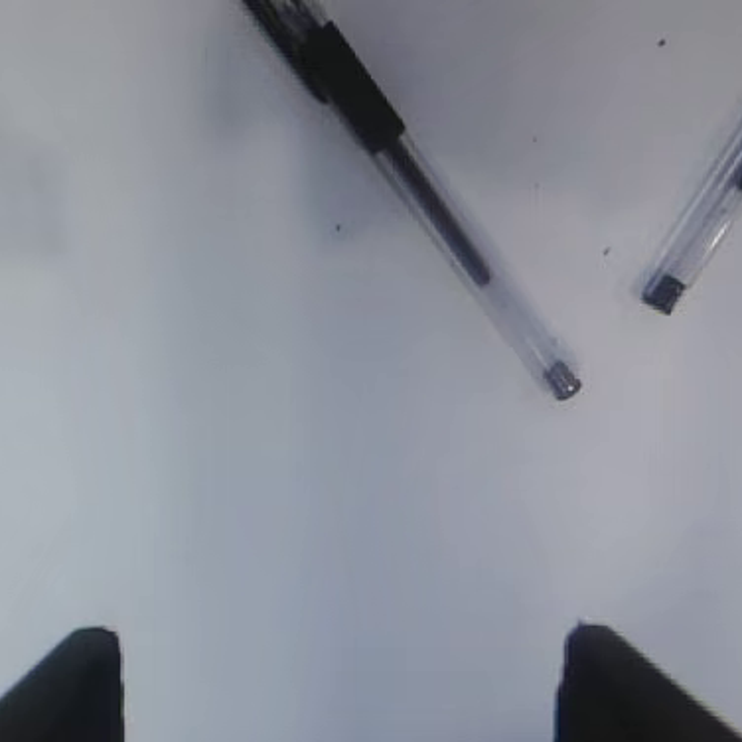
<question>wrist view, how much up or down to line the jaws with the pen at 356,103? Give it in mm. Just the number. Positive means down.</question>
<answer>-65</answer>
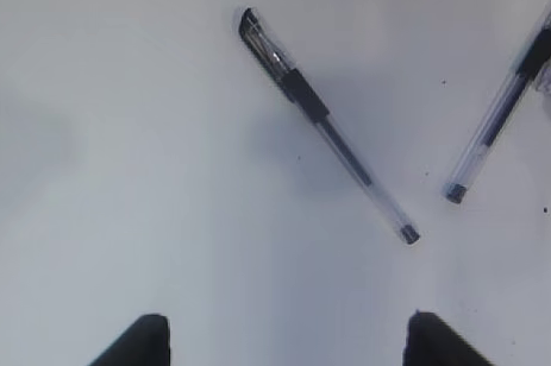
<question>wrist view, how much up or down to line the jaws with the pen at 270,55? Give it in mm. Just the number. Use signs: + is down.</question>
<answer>-34</answer>
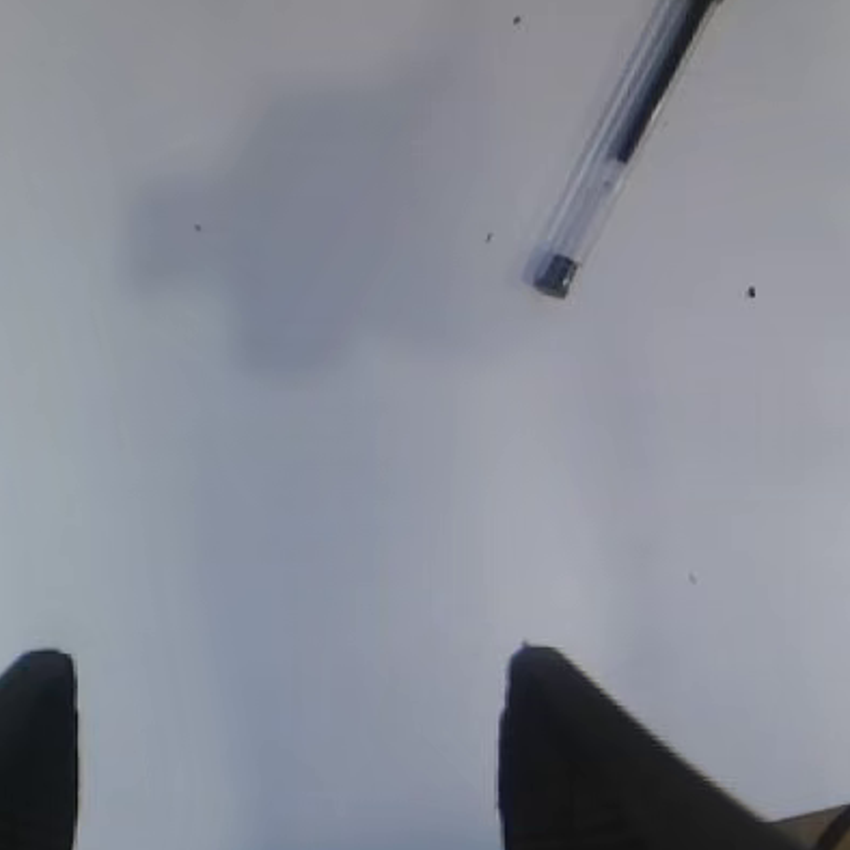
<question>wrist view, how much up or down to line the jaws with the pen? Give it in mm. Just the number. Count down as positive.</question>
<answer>-79</answer>
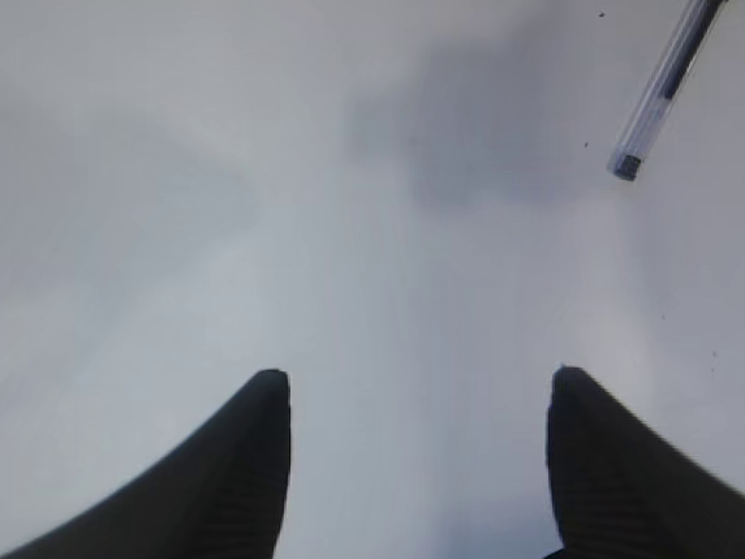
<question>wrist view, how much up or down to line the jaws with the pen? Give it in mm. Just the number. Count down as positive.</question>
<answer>-70</answer>
